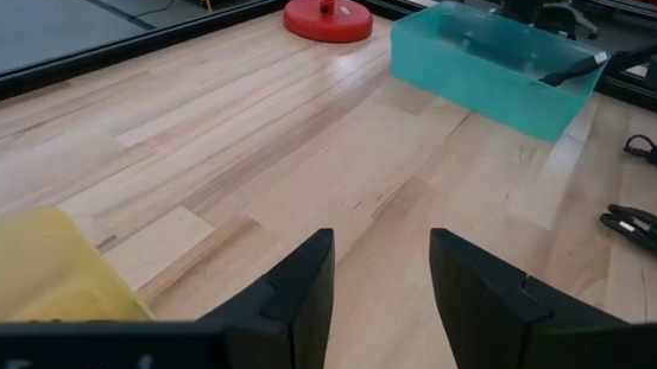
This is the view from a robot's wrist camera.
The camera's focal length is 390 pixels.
How far is it from point (409, 141) over to point (62, 45)?
A) 8890 millimeters
B) 5874 millimeters
C) 3881 millimeters
D) 2565 millimeters
D
Give the depth of point (650, 139) relative to the camera.
A) 472 millimeters
B) 284 millimeters
A
For this image, determine the depth of point (62, 45).
A) 3441 millimeters
B) 2267 millimeters
B
Compute the depth of point (409, 141) in camera coordinates.
A) 239 millimeters
B) 740 millimeters
C) 421 millimeters
D) 136 millimeters
C
which is nearer, point (195, 5) or point (90, 116)
A) point (195, 5)
B) point (90, 116)
B
